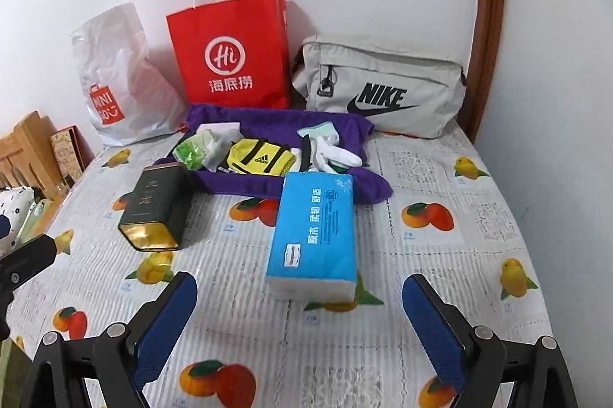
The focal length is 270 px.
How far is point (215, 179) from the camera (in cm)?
39.0
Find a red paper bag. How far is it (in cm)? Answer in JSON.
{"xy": [231, 45], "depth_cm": 44.7}
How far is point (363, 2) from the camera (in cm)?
46.9
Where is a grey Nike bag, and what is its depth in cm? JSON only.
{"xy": [375, 78], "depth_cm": 45.3}
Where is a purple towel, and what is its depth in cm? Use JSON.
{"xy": [278, 127], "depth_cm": 52.5}
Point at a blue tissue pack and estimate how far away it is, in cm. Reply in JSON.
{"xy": [312, 265], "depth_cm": 25.0}
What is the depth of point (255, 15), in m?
0.406
